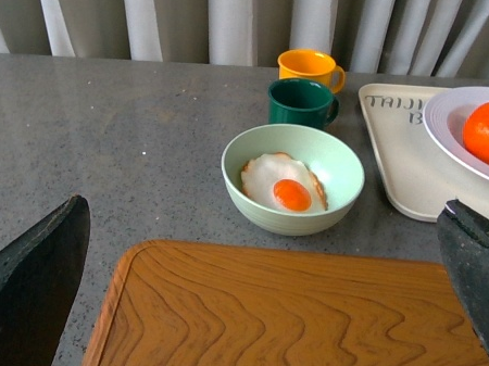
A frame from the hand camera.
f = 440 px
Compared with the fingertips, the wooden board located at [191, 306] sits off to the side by three centimetres left.
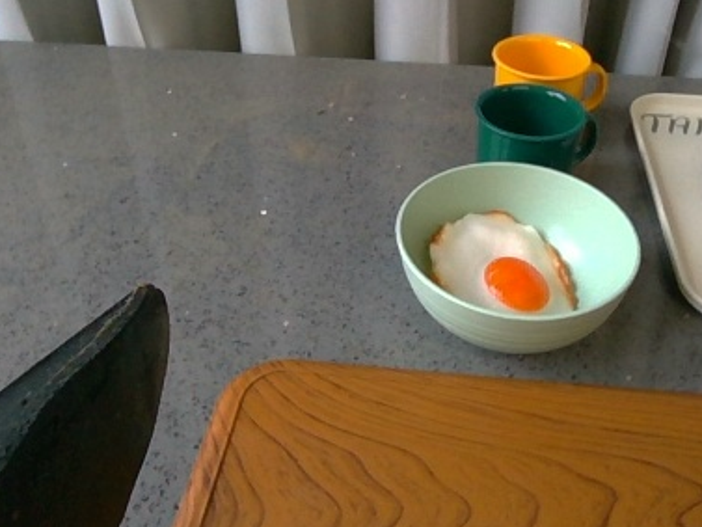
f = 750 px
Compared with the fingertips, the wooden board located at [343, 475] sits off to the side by three centimetres left.
